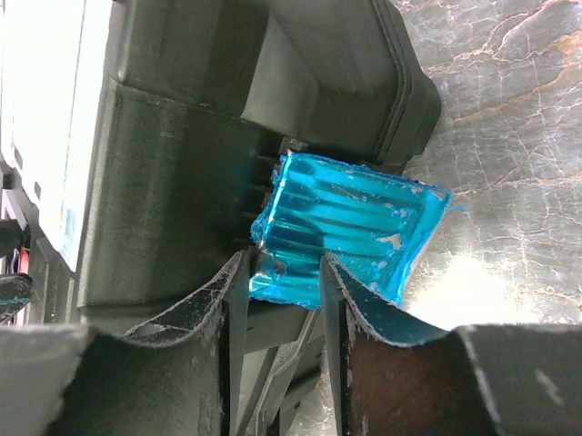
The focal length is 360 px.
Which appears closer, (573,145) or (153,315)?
(153,315)

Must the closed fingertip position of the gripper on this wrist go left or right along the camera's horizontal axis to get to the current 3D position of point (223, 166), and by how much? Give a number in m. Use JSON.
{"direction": "left", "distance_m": 0.022}

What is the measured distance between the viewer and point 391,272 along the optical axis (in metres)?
0.168

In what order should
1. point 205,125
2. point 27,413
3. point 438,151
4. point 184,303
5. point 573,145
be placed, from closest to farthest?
1. point 27,413
2. point 184,303
3. point 205,125
4. point 573,145
5. point 438,151

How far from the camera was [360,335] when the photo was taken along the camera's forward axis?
71mm

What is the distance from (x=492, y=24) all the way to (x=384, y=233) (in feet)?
0.529

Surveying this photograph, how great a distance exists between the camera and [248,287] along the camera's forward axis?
0.139 metres

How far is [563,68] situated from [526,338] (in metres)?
0.226

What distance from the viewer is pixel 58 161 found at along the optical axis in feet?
0.432

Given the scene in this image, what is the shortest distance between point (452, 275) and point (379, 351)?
0.207m

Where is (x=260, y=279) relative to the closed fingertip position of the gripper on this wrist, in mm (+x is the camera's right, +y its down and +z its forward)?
(-10, 8, 2)

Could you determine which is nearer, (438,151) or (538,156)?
(538,156)

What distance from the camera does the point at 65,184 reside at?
0.422 ft

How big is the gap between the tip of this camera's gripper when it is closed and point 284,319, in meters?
0.039

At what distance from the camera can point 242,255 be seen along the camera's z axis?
0.459ft

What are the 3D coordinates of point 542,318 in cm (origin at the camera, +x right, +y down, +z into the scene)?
(14.7, 5.7, 20.4)

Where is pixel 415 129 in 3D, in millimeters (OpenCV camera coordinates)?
(57, -41, 161)

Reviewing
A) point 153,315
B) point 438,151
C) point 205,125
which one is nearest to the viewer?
point 205,125

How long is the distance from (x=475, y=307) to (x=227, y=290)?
0.190 metres

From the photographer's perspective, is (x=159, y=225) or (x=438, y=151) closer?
(x=159, y=225)

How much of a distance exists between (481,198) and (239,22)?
186 millimetres

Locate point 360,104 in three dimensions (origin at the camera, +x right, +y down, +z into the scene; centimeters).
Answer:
(2.7, -4.3, 13.4)

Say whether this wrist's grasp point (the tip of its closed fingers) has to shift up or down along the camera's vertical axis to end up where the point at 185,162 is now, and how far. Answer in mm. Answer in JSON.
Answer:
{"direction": "up", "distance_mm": 37}

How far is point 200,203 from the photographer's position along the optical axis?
0.131 meters

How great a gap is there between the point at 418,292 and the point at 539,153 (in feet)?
0.378

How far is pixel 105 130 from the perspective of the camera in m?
0.107

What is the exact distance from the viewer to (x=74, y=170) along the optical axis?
12.3 centimetres
